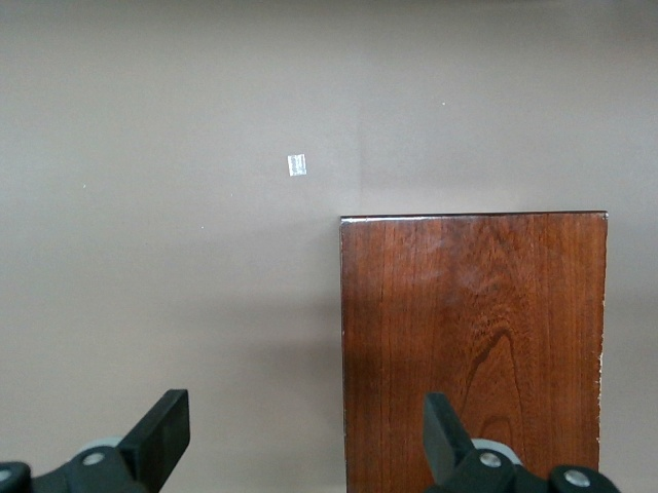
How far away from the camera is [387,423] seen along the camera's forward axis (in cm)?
39.5

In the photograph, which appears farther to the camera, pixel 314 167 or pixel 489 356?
pixel 314 167

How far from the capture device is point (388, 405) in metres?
0.393

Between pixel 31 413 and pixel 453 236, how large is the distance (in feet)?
2.218

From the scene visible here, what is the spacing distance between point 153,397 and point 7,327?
0.799 ft

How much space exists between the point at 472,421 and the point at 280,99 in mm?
476

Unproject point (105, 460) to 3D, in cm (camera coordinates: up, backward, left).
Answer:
(-6.1, -11.5, 6.6)

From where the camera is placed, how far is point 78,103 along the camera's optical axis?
0.569 m

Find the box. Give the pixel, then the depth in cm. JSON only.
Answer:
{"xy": [473, 340], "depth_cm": 38.8}

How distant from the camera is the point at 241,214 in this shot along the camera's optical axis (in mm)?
584

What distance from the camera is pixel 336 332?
59.9cm

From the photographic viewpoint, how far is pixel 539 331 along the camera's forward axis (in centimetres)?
38.7

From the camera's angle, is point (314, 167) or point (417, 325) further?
point (314, 167)

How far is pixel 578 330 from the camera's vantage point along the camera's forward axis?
38.8 centimetres

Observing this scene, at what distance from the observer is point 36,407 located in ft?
1.993

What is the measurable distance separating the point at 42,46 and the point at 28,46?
0.020 meters

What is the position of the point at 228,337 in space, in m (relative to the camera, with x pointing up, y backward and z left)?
(-0.130, -0.600, 0.156)
